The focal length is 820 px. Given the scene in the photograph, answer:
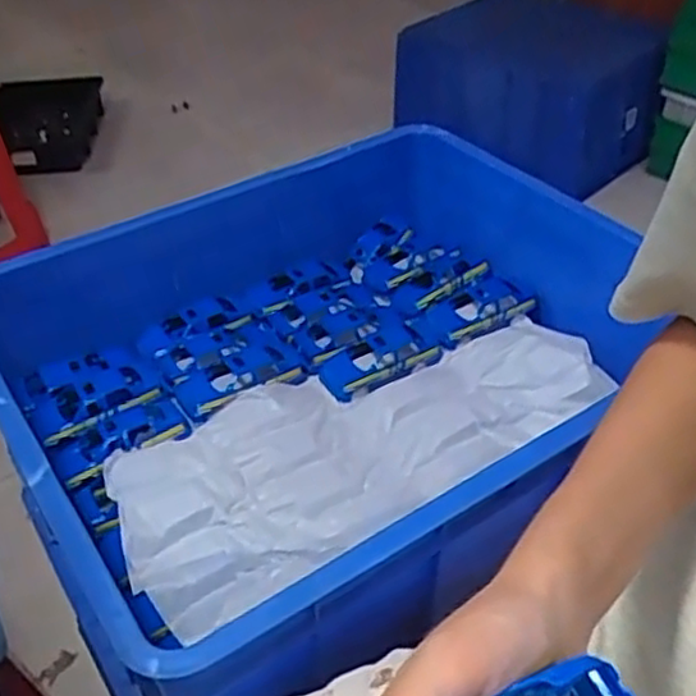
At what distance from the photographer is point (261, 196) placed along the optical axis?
0.90 metres

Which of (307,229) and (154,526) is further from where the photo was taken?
(307,229)

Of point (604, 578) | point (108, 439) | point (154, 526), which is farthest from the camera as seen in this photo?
point (108, 439)

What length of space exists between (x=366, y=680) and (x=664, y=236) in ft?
1.04

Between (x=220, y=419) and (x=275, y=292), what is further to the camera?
(x=275, y=292)

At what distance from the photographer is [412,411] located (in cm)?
80.8

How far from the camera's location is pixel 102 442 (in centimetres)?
76.7

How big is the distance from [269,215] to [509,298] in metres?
0.28

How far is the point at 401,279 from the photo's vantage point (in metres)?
0.96

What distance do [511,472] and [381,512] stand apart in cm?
17.4

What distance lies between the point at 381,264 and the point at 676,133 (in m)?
1.38

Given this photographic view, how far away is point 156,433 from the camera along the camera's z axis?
2.517ft

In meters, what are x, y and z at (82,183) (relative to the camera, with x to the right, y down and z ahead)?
(-0.694, -0.430, 2.123)

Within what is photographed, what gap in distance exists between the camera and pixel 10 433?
60.0cm

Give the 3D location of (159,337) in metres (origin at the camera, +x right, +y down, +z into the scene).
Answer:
(-0.203, -0.012, 0.878)

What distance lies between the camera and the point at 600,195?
2.16 meters

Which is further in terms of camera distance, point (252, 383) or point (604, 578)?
point (252, 383)

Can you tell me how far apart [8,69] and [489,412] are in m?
2.23

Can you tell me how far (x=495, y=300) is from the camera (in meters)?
0.90

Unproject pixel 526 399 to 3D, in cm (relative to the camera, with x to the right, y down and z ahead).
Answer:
(17.8, 5.1, 81.5)

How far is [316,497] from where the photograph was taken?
72.0cm

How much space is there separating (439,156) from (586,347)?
31.3 centimetres

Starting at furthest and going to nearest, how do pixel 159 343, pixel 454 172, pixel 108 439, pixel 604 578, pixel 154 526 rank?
pixel 454 172, pixel 159 343, pixel 108 439, pixel 154 526, pixel 604 578
